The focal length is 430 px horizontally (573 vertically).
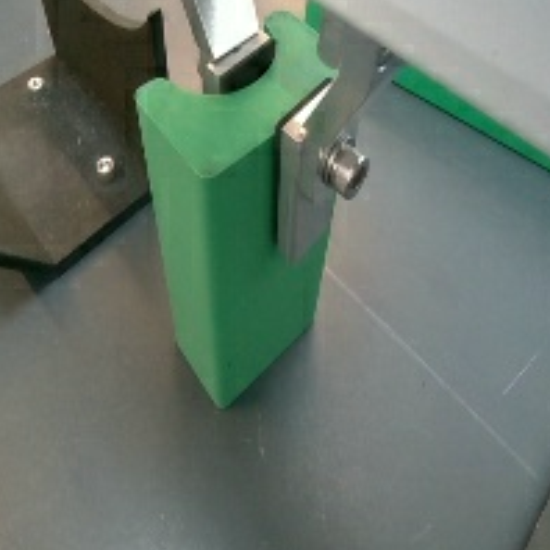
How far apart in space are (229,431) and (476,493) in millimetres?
103

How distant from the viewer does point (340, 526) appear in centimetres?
16.7

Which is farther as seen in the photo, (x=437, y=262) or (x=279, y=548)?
(x=437, y=262)

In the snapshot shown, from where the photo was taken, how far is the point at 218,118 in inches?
5.04

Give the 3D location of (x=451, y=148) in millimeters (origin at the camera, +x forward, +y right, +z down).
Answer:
(278, 110, -59)

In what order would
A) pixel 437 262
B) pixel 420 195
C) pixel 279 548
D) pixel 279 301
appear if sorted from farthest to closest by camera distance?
1. pixel 420 195
2. pixel 437 262
3. pixel 279 301
4. pixel 279 548

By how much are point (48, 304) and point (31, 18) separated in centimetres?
20.1

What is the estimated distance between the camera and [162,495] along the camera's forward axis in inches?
6.55

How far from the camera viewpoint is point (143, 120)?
133 mm

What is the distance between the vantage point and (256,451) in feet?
0.585

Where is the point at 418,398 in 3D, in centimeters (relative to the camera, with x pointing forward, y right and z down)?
(19.6, 6.4, 4.2)

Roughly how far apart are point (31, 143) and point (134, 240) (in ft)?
0.265

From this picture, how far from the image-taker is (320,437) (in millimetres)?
184

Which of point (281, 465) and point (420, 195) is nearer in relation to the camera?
point (281, 465)

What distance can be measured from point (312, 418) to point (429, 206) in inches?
4.83

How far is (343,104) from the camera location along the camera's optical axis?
11.5 cm

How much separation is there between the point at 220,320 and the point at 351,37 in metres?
0.087

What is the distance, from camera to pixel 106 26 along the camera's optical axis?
0.708ft

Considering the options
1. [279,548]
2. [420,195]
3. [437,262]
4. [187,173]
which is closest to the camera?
[187,173]

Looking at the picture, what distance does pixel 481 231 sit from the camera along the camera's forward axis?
0.808 feet

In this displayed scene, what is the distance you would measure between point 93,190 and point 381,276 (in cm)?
15.6

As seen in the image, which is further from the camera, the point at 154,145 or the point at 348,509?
the point at 348,509

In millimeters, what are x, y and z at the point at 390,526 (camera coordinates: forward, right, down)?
(169, 45, 74)
